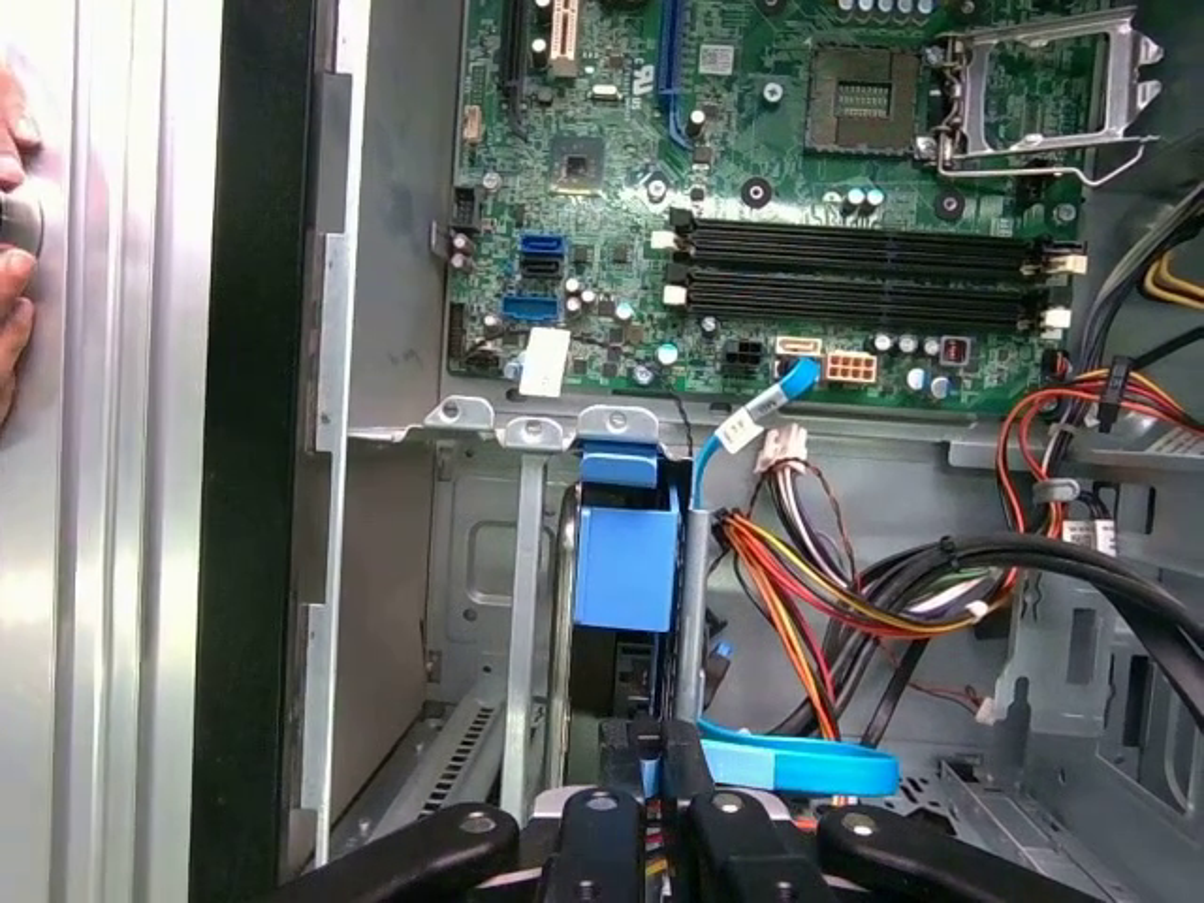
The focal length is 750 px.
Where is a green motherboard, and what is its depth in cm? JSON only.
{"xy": [783, 111], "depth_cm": 29.2}
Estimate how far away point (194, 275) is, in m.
0.32
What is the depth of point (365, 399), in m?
0.23
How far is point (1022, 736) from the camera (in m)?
0.30
